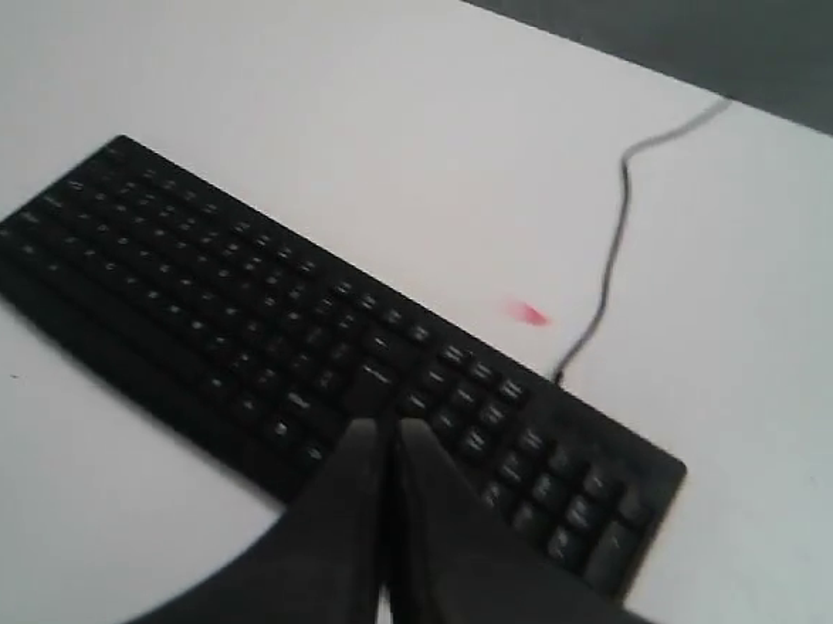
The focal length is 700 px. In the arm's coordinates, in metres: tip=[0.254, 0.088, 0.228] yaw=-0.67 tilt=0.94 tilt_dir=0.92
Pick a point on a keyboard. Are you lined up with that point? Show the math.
Keyboard: at (241, 332)
Going straight down, the gripper lands: below the image
Gap right in the image: about -0.082 m
Gap up in the image: about 0.180 m
Image right, in the arm's axes = (cos(yaw), sin(yaw)) = (cos(-0.67), sin(-0.67)) = (0.784, -0.621)
Image up, in the arm's axes = (-sin(yaw), cos(yaw)) = (0.621, 0.784)
Move = gap right * image right + gap up * image up = -0.082 * (0.784, -0.621) + 0.180 * (0.621, 0.784) = (0.047, 0.192) m
Goal = tip + move = (0.254, 0.088) + (0.047, 0.192) = (0.301, 0.280) m
Length of the move = sqrt(0.047^2 + 0.192^2) = 0.198 m
Lined up (within 0.02 m)? 0.198 >= 0.02, so no
